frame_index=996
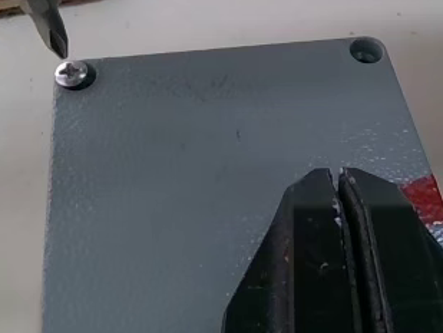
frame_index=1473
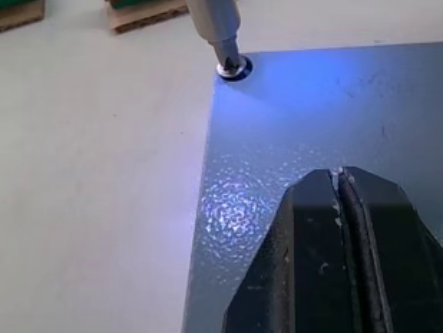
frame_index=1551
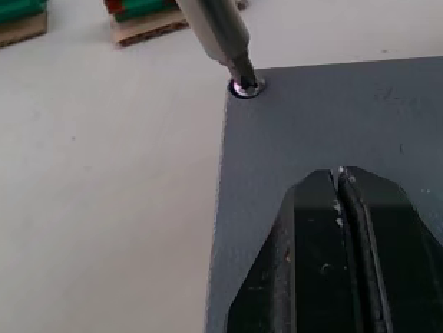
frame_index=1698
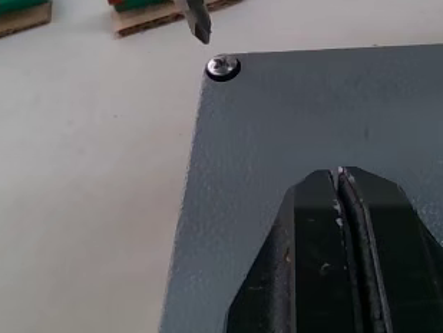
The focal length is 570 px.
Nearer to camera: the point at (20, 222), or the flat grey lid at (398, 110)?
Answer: That's the flat grey lid at (398, 110).
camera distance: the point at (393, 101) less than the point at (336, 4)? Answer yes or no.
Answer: yes
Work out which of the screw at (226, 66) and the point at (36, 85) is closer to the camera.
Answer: The screw at (226, 66), by the look of it.
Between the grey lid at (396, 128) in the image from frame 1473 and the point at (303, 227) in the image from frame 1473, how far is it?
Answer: Around 0.046 m, point to point.
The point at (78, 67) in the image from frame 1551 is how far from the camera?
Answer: About 0.215 m from the camera.
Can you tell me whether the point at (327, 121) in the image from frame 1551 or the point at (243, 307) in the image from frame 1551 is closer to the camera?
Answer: The point at (243, 307) in the image from frame 1551 is closer to the camera.
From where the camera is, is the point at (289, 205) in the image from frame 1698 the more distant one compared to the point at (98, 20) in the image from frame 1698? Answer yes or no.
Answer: no
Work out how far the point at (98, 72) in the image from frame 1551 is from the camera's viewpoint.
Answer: I'd estimate 0.212 m.
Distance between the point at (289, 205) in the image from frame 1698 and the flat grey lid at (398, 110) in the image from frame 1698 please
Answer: About 0.040 m apart.
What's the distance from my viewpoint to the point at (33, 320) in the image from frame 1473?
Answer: Somewhere near 0.163 m.
